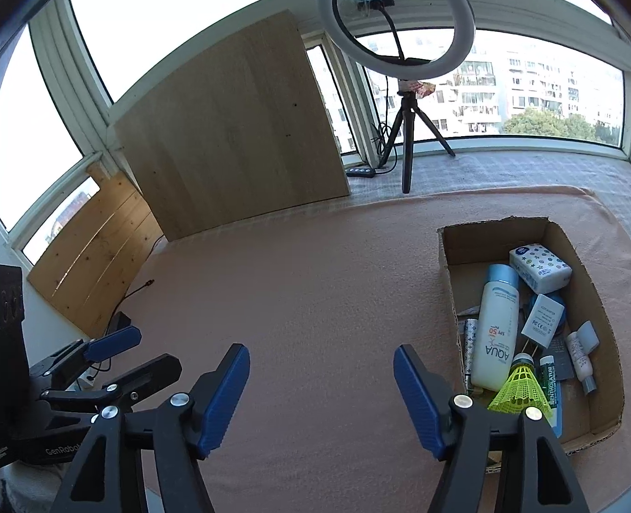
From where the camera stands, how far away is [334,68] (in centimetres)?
43.6

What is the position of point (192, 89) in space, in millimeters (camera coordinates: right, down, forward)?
(-263, -367, 435)

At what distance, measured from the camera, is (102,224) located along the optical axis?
563mm

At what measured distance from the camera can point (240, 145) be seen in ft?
1.640

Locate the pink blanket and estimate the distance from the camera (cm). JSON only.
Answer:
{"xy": [319, 291], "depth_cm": 36.3}

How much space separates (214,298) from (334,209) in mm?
279

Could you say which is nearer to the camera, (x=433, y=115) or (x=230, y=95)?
(x=230, y=95)

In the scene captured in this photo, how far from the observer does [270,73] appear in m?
0.402

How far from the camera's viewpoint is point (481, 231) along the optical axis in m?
0.269

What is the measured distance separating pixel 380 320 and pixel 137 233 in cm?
75.5

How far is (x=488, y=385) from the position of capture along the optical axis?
173mm

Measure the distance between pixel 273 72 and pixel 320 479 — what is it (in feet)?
2.003

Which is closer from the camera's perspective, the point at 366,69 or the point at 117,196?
the point at 366,69

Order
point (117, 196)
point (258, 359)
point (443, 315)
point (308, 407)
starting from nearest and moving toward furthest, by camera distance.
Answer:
point (308, 407), point (443, 315), point (258, 359), point (117, 196)

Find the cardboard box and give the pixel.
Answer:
(598, 291)

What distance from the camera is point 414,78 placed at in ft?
1.133

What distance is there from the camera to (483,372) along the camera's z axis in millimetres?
180

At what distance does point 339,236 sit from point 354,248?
4.4cm

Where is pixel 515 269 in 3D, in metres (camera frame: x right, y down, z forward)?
(0.245, 0.010, 0.251)
